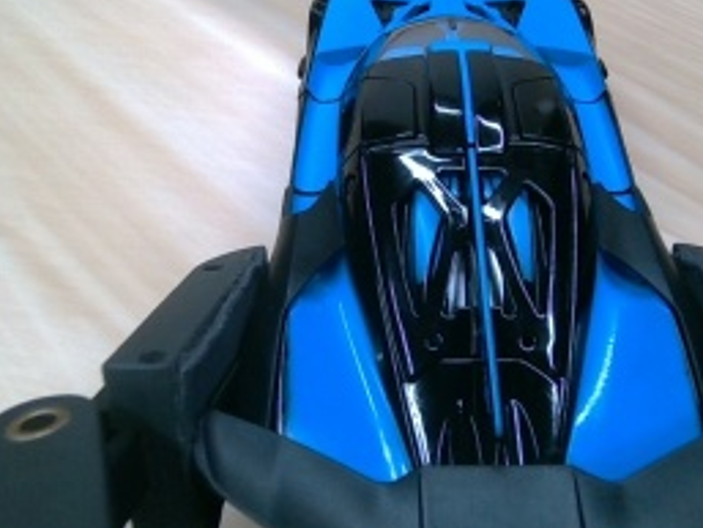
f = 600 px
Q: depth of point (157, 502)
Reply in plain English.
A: Point (157, 502) is at a depth of 6.7cm.
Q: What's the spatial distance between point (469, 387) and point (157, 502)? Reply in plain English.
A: The segment joining point (469, 387) and point (157, 502) has a length of 3.6cm.
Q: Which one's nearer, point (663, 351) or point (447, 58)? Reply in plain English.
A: Of point (663, 351) and point (447, 58), the lower depth value goes to point (663, 351).
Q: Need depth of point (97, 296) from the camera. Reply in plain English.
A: Point (97, 296) lies at roughly 13.4cm from the camera.
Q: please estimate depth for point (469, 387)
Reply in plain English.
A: Measured from the camera, point (469, 387) is 6.9cm away.
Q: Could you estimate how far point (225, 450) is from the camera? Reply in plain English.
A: Along the camera's viewing axis, point (225, 450) is 6.3cm out.
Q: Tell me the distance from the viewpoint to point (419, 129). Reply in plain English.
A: Point (419, 129) lies at roughly 8.7cm from the camera.
